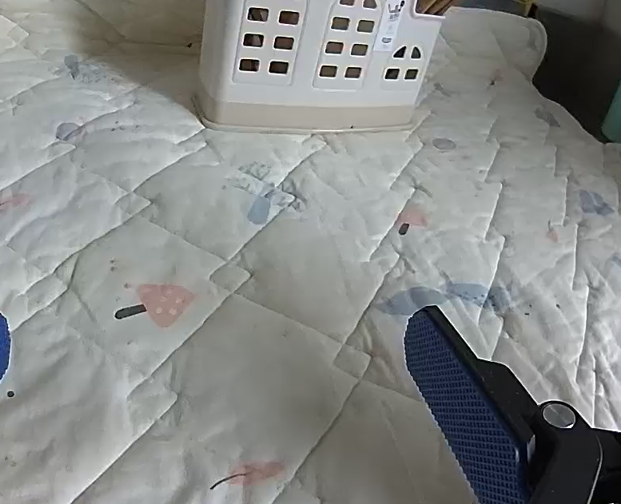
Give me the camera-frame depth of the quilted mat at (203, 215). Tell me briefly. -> 28 cm, roughly.
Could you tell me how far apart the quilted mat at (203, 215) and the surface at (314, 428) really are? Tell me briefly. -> Roughly 14 cm.
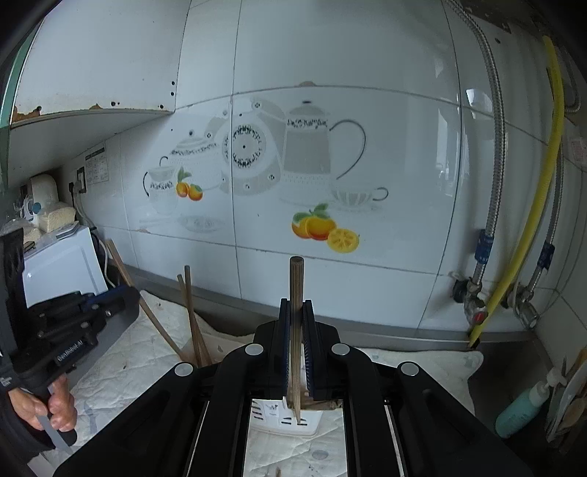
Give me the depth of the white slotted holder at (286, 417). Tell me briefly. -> 24 cm, roughly.
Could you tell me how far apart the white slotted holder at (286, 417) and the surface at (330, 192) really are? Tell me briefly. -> Roughly 31 cm.
